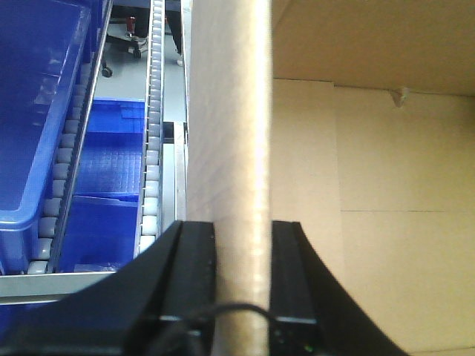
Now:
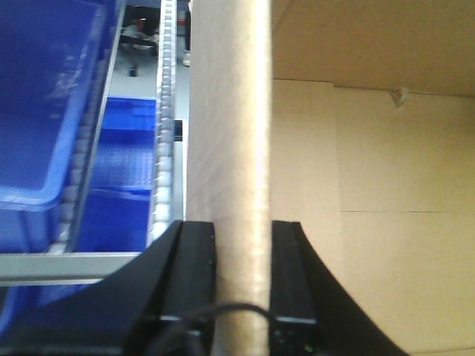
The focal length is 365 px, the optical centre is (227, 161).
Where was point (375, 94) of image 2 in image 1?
[374, 93]
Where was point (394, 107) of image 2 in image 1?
[394, 106]
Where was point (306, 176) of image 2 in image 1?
[306, 175]
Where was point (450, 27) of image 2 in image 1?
[451, 24]
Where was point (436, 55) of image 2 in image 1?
[436, 53]
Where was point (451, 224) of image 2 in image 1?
[451, 223]
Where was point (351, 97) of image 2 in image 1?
[350, 96]
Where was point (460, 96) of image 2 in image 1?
[459, 94]
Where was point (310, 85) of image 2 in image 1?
[309, 84]
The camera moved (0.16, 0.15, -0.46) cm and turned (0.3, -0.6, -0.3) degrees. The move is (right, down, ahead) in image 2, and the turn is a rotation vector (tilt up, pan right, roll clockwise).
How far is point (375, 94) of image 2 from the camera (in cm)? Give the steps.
Same point in image 1: (374, 93)
Lens distortion: small
Without the rotation = (374, 93) rotated by (-0.3, 0.6, 0.3) degrees = (379, 95)
Shift in x = 379 - 375 = 4 px, too small to triangulate
Estimated depth ~ 37.0 cm
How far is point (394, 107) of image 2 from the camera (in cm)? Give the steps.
Same point in image 1: (394, 106)
Lens distortion: small
Without the rotation = (394, 106) rotated by (-0.3, 0.6, 0.3) degrees = (399, 109)
Shift in x = 399 - 394 = 5 px, too small to triangulate
Estimated depth ~ 37.3 cm
